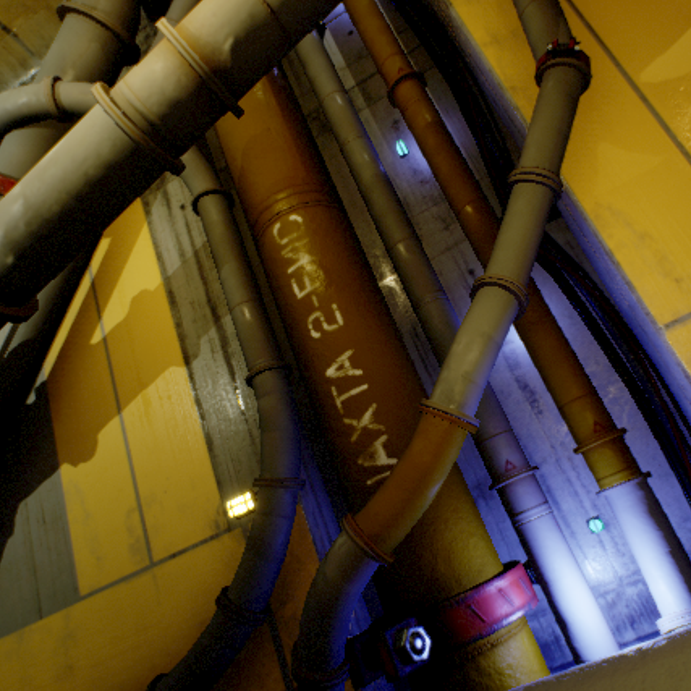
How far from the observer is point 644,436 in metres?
3.09

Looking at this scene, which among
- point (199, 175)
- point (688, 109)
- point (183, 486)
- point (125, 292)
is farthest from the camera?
point (125, 292)

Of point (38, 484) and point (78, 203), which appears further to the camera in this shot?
point (38, 484)

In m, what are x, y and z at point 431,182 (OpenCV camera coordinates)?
(0.70, -1.31, 4.15)

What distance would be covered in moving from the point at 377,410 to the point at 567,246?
1.83 m

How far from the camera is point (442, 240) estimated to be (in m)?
3.98

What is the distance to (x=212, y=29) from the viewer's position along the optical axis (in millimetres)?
3063

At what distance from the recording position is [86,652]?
3.74m

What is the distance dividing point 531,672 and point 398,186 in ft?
11.4

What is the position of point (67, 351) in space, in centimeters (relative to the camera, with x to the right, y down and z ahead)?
(-232, 6, 457)

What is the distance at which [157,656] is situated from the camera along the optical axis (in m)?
3.52

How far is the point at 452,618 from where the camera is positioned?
253 cm

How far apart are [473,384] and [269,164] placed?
235 centimetres

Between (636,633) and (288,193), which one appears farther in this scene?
(288,193)

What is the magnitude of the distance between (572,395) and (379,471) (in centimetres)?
122

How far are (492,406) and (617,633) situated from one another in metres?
1.51

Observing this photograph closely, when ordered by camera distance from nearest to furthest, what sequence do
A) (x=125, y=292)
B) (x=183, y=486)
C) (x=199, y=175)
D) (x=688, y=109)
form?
(x=688, y=109) < (x=183, y=486) < (x=199, y=175) < (x=125, y=292)

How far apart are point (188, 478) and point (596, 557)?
278 cm

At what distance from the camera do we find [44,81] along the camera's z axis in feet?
13.3

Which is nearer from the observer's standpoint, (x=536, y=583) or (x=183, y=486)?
(x=536, y=583)

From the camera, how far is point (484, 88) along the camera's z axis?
4086 millimetres

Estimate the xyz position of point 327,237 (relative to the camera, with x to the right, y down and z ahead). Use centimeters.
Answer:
(-11, -75, 363)

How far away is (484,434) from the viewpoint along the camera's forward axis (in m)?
3.08
